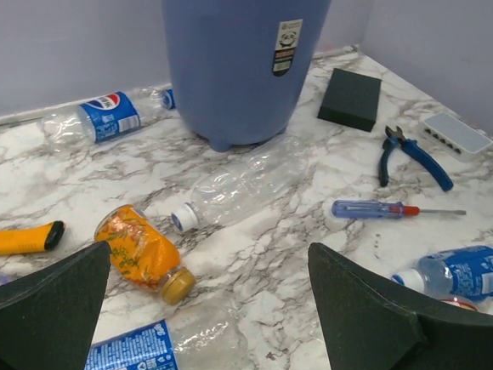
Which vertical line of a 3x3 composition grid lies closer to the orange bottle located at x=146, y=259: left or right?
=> Left
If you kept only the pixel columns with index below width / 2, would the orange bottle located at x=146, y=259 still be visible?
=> Yes
